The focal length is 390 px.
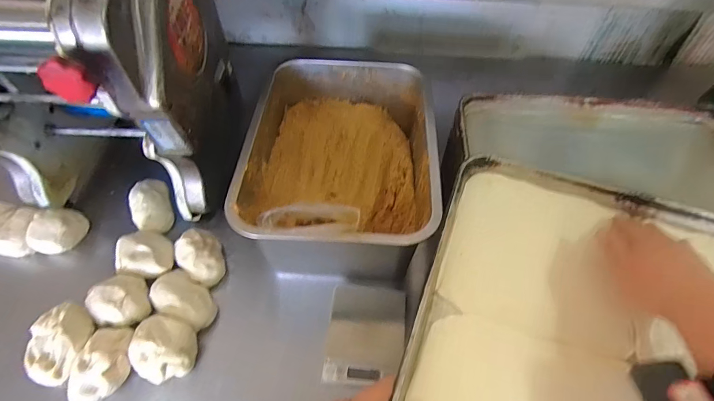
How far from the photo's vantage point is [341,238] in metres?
0.453

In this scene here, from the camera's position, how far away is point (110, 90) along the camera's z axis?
403 mm

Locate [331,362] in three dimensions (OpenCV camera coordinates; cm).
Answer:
(-3.3, 20.8, 49.5)

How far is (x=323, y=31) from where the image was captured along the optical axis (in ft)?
3.041

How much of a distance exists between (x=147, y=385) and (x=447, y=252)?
1.311 feet

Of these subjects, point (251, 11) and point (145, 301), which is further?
point (251, 11)

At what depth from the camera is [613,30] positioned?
0.870m

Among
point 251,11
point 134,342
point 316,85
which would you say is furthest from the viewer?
point 251,11

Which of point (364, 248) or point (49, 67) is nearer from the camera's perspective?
point (49, 67)

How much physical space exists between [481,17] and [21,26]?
2.786ft

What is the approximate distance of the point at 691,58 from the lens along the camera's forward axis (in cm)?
92.4

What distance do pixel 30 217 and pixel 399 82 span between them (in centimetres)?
61.6

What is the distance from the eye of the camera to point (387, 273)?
1.916 feet

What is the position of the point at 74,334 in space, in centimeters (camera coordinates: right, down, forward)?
(-35.9, 17.0, 49.3)

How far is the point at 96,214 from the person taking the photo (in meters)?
0.649

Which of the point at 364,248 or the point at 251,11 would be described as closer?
the point at 364,248

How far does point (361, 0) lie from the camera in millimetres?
869

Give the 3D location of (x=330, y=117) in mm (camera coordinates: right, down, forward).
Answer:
(-46, -149, 687)

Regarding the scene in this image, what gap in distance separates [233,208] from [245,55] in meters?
0.675

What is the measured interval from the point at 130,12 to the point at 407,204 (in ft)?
1.365

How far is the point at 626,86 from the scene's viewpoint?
3.136 feet

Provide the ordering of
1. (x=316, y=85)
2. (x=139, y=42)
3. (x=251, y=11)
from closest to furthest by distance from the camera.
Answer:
(x=139, y=42), (x=316, y=85), (x=251, y=11)

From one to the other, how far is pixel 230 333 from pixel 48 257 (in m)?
0.324
